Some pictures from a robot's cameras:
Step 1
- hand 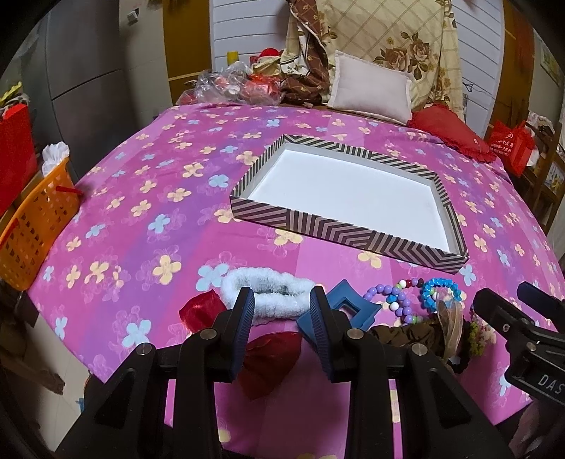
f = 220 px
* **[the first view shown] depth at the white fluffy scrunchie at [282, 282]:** 18.3 centimeters
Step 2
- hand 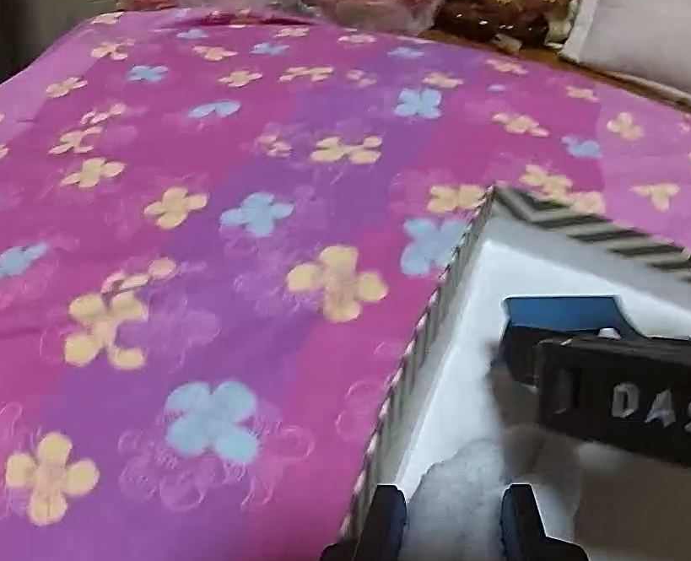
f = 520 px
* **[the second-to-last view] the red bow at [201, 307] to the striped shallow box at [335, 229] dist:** 16.6 centimeters
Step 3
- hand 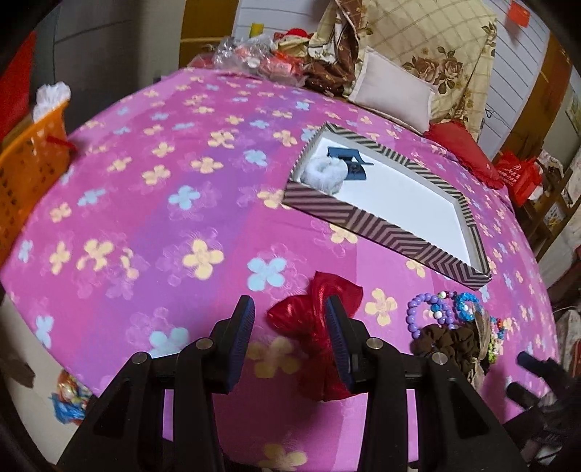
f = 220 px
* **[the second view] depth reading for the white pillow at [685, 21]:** 63.3 centimeters
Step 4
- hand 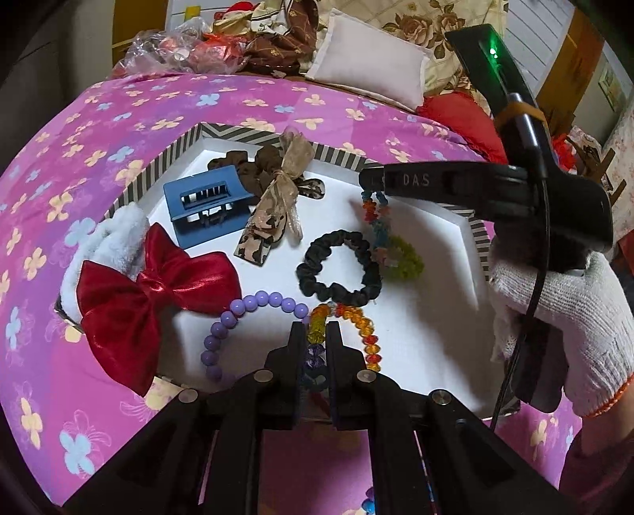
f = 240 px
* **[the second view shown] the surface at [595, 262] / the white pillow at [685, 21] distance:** 69.8 centimeters
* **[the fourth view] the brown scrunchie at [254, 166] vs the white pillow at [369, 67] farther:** The white pillow
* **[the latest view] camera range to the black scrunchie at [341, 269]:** 18.7 centimeters
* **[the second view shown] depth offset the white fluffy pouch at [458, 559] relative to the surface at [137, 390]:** -9.9 centimeters
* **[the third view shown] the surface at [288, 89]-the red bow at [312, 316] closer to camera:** The red bow at [312, 316]
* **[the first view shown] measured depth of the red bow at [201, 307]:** 17.0 centimeters
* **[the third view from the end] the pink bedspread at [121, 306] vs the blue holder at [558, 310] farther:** The pink bedspread
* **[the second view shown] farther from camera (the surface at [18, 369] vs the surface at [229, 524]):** The surface at [18, 369]
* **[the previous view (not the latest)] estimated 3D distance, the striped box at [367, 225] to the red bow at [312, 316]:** 12.8 centimeters
